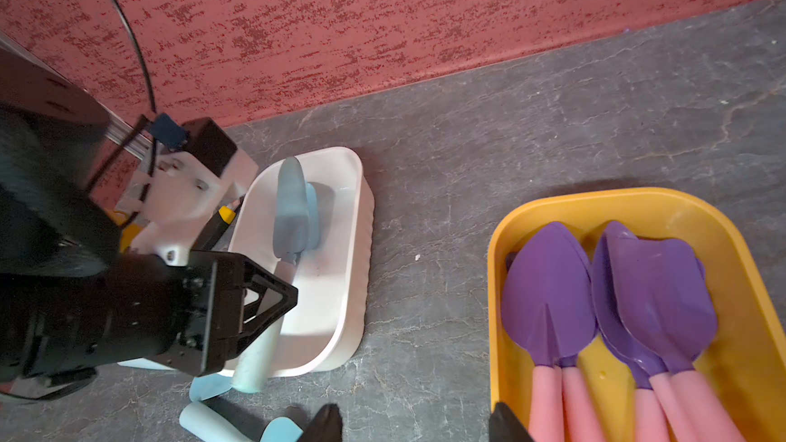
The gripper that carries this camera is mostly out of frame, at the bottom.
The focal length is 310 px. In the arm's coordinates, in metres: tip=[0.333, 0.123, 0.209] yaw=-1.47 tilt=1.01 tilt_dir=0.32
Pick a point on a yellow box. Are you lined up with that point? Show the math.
Yellow box: at (749, 366)
Going straight down, the gripper lands at: (488, 429)
Error right in the picture: about 0.171 m
Error up in the picture: about 0.033 m
Picture right, in the arm's axes = (cos(yaw), sin(yaw)) = (cos(-1.47), sin(-1.47)) = (0.101, -0.995)
Picture up, in the arm's axes = (-sin(yaw), cos(yaw)) = (0.995, 0.101)
Move = error right * picture right + error up * picture up = 0.171 * (0.101, -0.995) + 0.033 * (0.995, 0.101) = (0.050, -0.167) m
New position = tip + move = (0.333, 0.123) + (0.050, -0.167) = (0.383, -0.044) m
Distance to move = sqrt(0.050^2 + (-0.167)^2) = 0.174 m
Lined up (within 0.02 m)? 0.174 >= 0.02, so no
